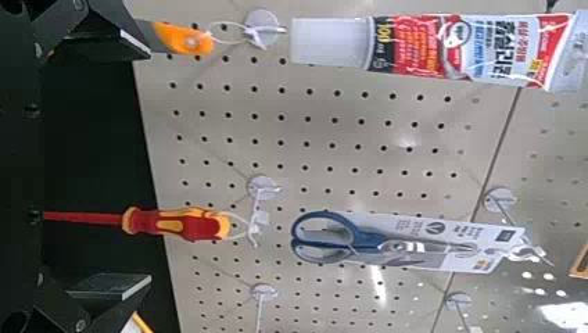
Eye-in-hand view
Question: what is distance of the spot at pixel (375, 310) to the camera
[mm]
Answer: 451

Question: Given the spot at pixel (149, 190) and the spot at pixel (481, 99), return the one farther from the camera.
Answer: spot at pixel (149, 190)

Question: In this picture, how far from the camera is the spot at pixel (323, 210) (mm)?
Answer: 376

